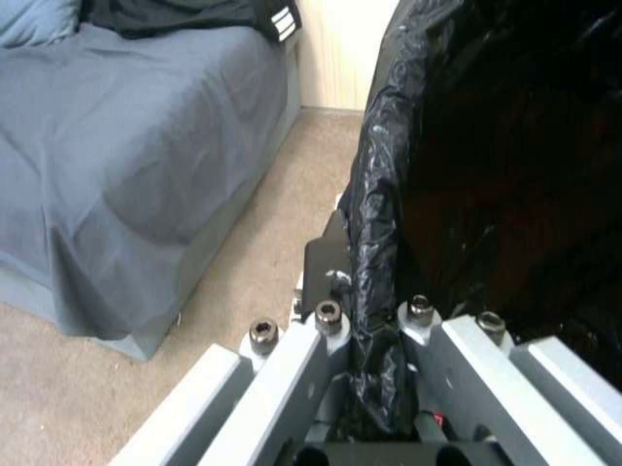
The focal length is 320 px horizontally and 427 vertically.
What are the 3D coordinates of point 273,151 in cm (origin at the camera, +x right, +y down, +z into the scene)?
(-10.3, -18.3, 88.6)

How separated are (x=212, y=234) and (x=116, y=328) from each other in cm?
24.7

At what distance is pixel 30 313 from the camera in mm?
667

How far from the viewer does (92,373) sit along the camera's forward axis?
0.567 meters

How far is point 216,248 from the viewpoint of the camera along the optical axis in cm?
70.1

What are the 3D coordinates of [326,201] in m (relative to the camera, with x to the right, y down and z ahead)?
(0.036, -0.069, 0.769)

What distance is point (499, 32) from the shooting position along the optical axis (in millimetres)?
137

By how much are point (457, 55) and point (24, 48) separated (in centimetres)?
104.0

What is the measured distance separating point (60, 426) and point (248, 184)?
486 millimetres

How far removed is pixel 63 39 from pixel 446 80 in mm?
1001

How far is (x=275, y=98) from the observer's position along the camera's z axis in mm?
781

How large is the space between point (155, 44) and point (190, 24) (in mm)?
83

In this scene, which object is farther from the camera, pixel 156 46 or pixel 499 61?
pixel 156 46

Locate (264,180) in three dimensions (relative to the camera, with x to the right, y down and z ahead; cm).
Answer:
(-12.3, -11.7, 84.8)

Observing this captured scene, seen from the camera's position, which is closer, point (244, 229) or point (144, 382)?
point (144, 382)

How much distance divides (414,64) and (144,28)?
0.794 meters

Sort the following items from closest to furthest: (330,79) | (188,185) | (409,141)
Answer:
(409,141) < (188,185) < (330,79)

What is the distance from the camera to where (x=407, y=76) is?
0.114 metres

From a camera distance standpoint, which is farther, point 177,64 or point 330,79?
point 330,79

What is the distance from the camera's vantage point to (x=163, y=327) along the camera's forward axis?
1.895ft

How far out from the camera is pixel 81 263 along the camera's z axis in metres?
0.396

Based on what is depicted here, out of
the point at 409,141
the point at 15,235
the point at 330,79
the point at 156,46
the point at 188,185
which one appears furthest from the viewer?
the point at 330,79

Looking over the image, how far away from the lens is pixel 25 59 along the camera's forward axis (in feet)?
2.353
